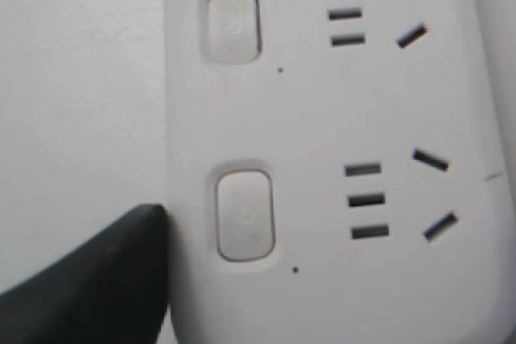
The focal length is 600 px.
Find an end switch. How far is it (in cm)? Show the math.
Position in the image: (245, 211)
Opposite edges: (245, 171), (245, 261)
Apparent size = 261 - 171 = 90 px
Actual size: about 1.7 cm
Distance = focal length * actual size / apparent size = 600 * 1.7 / 90 = 11.3 cm
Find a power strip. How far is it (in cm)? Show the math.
Position in the image: (347, 310)
Opposite edges: (168, 118), (493, 106)
Apparent size = sqrt((493 - 168)^2 + (118 - 106)^2) = 325 px
Actual size: about 6.5 cm
Distance = focal length * actual size / apparent size = 600 * 6.5 / 325 = 12.0 cm
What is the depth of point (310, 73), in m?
0.120
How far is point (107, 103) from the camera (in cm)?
15.5
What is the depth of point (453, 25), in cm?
12.4
